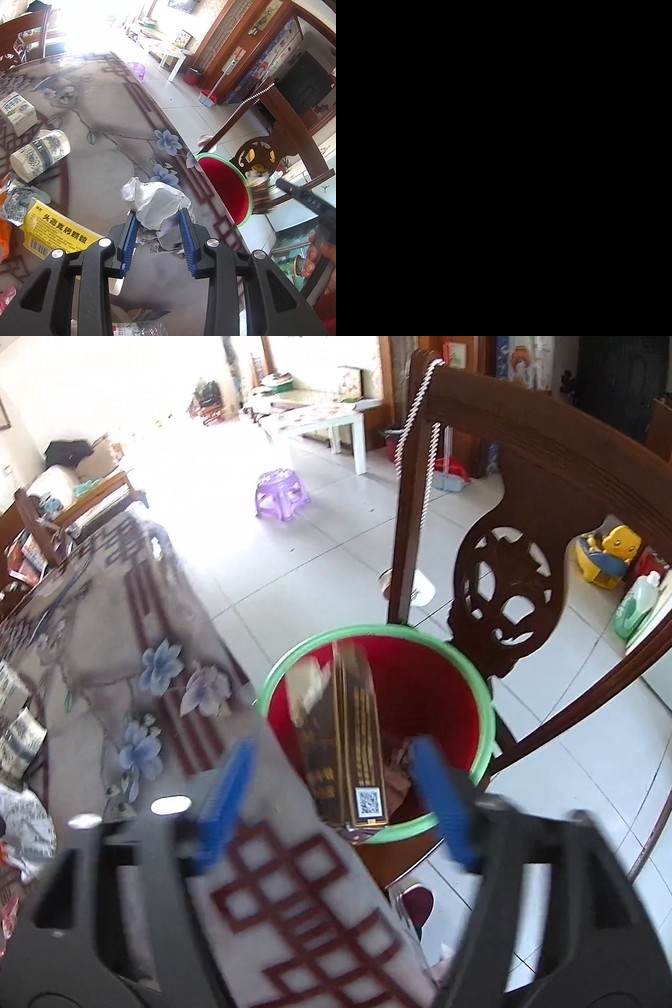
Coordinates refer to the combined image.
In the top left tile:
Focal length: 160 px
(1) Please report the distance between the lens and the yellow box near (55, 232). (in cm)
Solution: 12.8 cm.
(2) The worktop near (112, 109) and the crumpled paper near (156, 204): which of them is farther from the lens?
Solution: The worktop.
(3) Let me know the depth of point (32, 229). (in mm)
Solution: 114 mm.
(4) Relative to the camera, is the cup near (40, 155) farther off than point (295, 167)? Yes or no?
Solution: No.
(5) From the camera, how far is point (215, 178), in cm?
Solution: 54.7 cm.
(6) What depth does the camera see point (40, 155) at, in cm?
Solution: 16.5 cm.
